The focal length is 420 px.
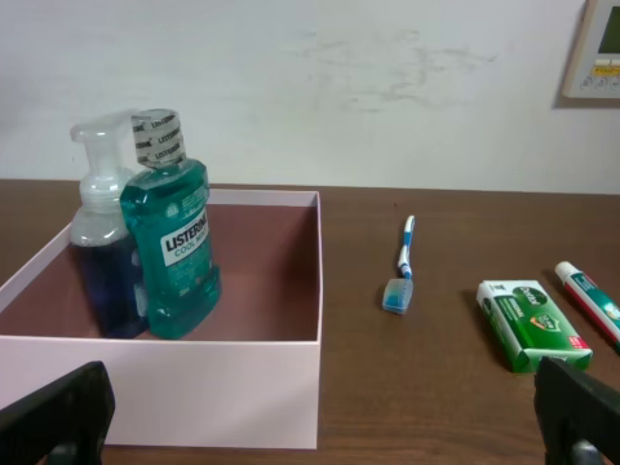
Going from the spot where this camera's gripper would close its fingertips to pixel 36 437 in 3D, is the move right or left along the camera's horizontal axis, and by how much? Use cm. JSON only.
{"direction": "left", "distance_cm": 4.7}

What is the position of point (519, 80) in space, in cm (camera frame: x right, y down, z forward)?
(27.9, -20.2, 55.0)

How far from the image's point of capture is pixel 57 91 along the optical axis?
569mm

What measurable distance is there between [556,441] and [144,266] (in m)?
0.278

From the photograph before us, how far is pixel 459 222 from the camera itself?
534 millimetres

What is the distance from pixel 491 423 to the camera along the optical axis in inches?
10.99

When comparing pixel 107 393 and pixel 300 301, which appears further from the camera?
pixel 300 301

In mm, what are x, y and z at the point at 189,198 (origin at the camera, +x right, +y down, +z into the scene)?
(-87, -25, 302)

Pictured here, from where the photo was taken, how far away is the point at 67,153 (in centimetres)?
61.4

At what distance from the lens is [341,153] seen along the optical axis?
607 mm

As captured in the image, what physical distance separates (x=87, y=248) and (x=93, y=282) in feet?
0.099

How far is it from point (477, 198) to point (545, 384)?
21.72 inches

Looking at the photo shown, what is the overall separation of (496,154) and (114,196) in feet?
1.696

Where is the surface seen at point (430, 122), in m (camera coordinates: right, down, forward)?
(0.168, -0.154, 0.581)

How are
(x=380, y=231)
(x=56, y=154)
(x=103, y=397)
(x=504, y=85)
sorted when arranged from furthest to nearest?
(x=56, y=154) → (x=504, y=85) → (x=380, y=231) → (x=103, y=397)

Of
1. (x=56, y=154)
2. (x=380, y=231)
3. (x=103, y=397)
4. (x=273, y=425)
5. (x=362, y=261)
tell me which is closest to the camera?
(x=103, y=397)

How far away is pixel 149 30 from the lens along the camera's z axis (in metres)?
0.530

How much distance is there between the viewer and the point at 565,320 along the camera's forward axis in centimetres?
32.8

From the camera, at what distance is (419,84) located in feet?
1.826

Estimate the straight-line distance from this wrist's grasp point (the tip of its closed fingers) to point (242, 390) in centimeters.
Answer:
14.5

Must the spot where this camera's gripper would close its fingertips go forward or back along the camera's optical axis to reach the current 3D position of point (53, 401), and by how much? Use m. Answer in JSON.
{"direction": "back", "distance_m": 0.019}

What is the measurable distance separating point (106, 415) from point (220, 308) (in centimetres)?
28.8

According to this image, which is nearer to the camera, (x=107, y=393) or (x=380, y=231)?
(x=107, y=393)

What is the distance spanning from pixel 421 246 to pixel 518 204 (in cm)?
20.3

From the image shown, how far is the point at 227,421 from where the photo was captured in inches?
9.44

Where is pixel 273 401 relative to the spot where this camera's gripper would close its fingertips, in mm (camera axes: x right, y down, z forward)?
(-21, 58, 135)

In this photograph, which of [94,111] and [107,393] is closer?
[107,393]
